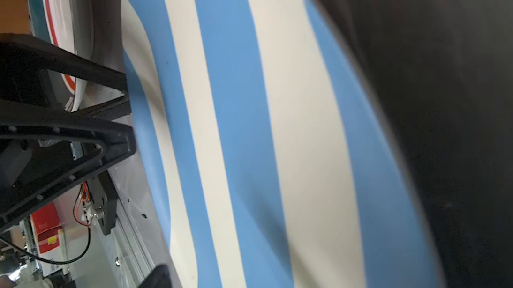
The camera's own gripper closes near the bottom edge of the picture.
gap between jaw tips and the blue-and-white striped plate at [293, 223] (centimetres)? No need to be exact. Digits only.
2

